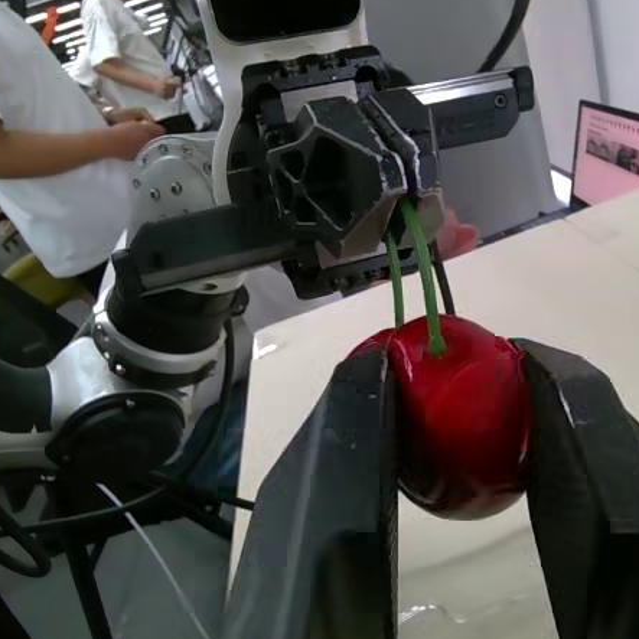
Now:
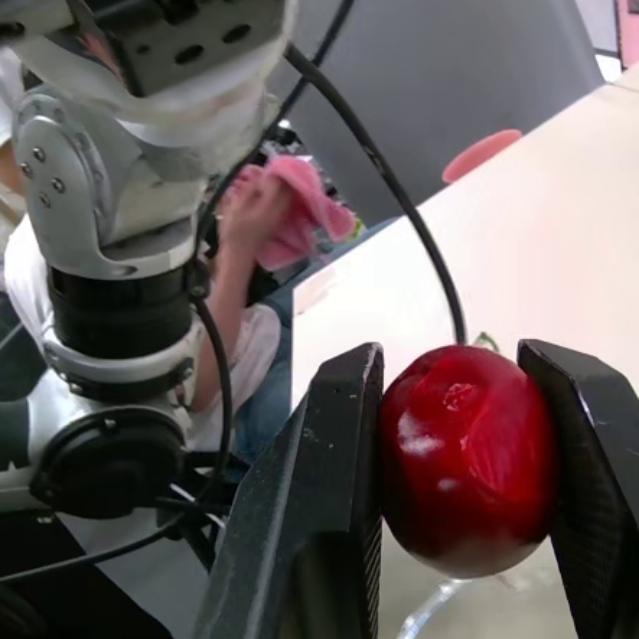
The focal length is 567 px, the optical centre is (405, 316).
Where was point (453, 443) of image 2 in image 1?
moved
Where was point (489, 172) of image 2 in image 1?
[453, 267]
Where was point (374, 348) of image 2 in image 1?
on the gripper
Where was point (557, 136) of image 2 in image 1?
[516, 252]
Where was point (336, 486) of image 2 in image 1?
on the gripper
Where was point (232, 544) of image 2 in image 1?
on the gripper
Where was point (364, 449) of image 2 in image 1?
on the gripper
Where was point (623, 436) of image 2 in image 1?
on the gripper
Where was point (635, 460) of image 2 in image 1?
on the gripper
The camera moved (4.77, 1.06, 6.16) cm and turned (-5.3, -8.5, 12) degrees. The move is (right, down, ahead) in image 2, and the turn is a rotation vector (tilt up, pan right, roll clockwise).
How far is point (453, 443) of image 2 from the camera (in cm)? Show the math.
In image 1: it moved, so can't triangulate
Depth ≈ 7.2 cm
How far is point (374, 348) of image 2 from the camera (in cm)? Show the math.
In image 1: it moves with the camera, so can't triangulate
Depth ≈ 9.0 cm
